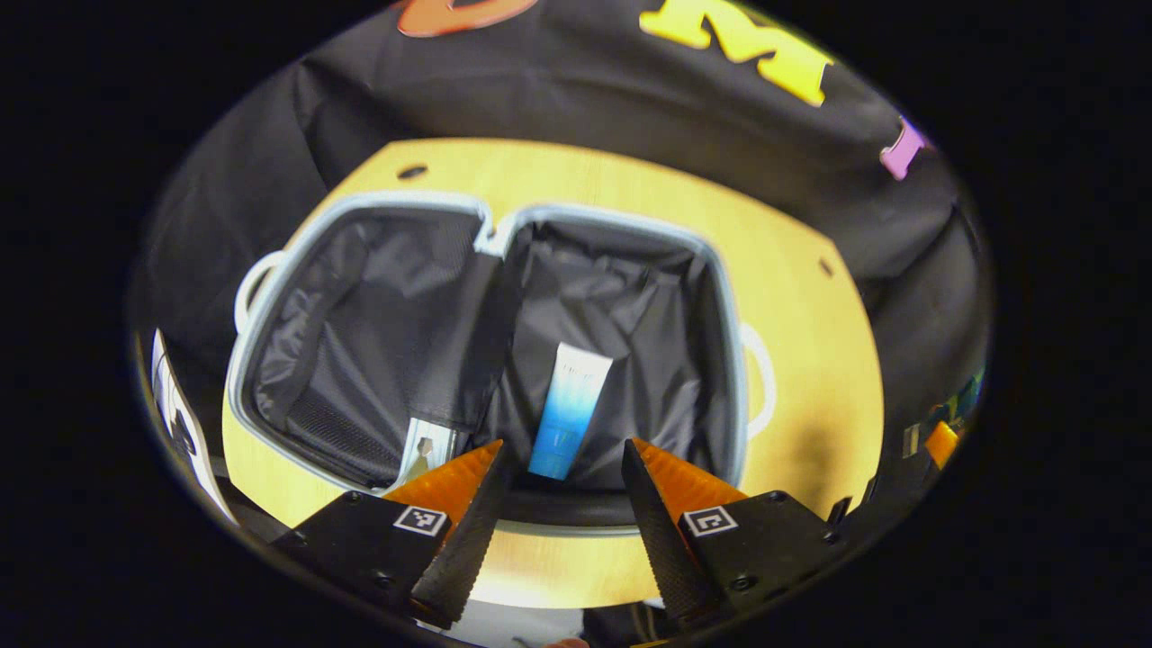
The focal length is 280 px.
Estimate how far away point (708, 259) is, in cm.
27.6
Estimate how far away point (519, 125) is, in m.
0.386
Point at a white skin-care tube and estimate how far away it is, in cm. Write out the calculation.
Position in the image: (581, 367)
Endpoints: (544, 406), (589, 421)
Span in the image = √((589 − 544)² + (421 − 406)²) = 47 px
Physical span ≈ 4.1 cm
Distance from the camera = focal length × physical span / span in the image = 280 × 4.1 / 47 = 24.4 cm
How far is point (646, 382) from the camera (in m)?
0.263
